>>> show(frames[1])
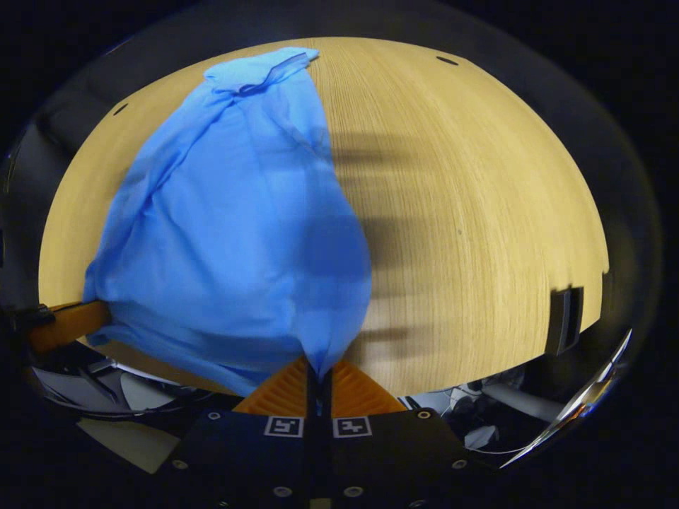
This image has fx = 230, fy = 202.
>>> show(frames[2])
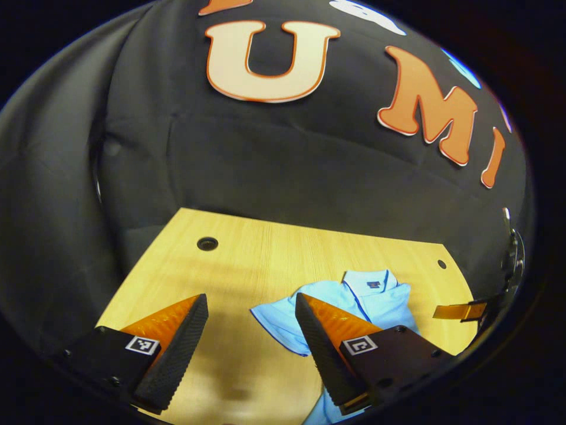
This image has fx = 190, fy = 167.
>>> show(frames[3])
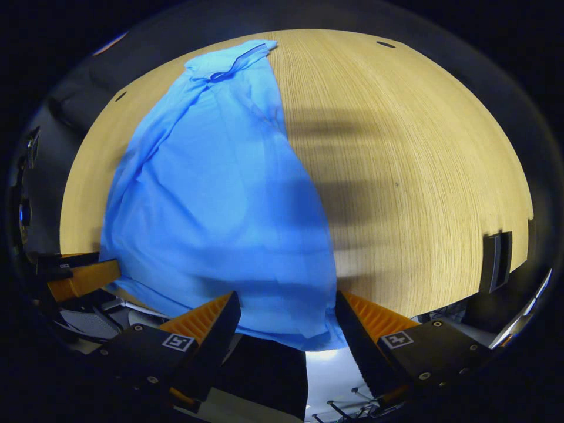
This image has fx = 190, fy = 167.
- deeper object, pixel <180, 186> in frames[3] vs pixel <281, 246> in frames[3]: Pixel <180, 186> in frames[3].
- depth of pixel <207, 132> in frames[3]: 7.1 in.
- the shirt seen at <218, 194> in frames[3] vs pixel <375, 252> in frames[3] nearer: Pixel <375, 252> in frames[3].
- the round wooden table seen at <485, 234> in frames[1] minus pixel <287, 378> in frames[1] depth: 2.2 in.
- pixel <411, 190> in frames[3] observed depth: 5.6 in.
